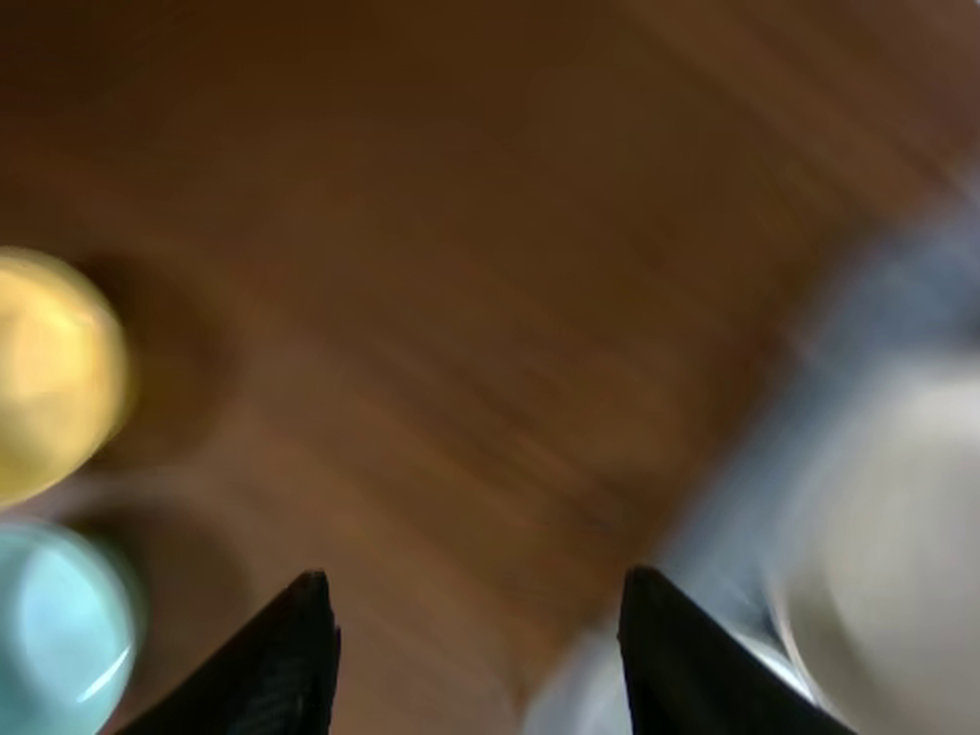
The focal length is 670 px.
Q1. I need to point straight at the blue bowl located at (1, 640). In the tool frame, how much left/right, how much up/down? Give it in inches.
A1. left 10.2 / down 8.3

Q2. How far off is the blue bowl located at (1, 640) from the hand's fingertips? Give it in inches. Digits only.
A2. 14.9

